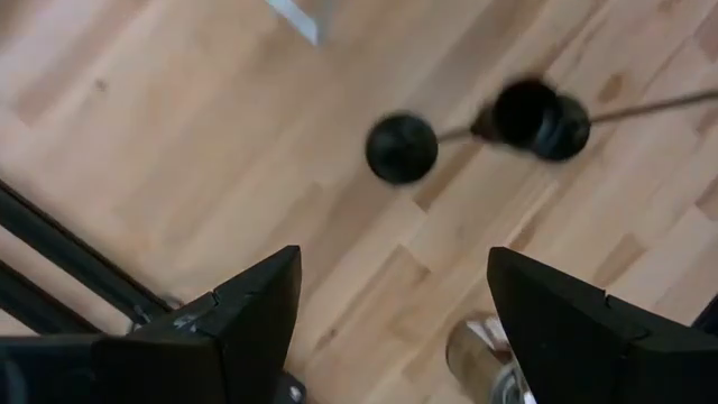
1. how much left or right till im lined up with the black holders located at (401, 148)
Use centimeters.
2.7 to the right
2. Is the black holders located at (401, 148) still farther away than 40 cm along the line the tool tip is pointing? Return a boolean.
False
